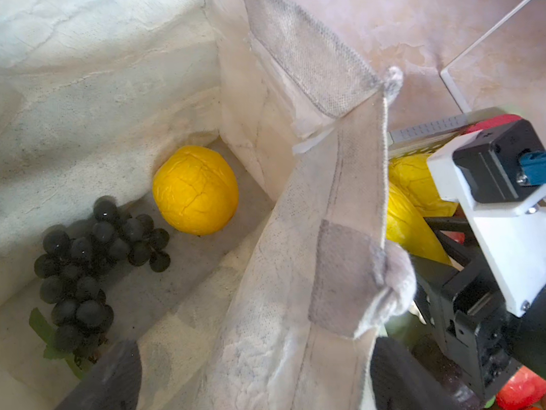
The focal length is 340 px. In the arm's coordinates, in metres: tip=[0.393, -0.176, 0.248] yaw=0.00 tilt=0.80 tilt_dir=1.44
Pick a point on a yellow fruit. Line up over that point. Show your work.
Yellow fruit: pixel (195, 184)
Spot straight below the gripper: (218, 313)
Gap right in the picture ≈ -0.024 m
Gap up in the picture ≈ 0.095 m
Picture right, in the arm's axes = (cos(yaw), sin(yaw)) = (cos(0.00), sin(0.00)) = (1.000, 0.000)
Picture up, in the arm's axes = (-sin(yaw), cos(yaw)) = (0.000, 1.000)
Move = gap right × picture right + gap up × picture up = -0.024 × (1.000, 0.000) + 0.095 × (0.000, 1.000) = (-0.024, 0.095) m
Target = tip + move = (0.393, -0.176) + (-0.024, 0.095) = (0.369, -0.081) m
Length of the move = √((-0.024)² + 0.095²) = 0.098 m
Already lined up (within 0.02 m)? 0.098 ≥ 0.02, so no
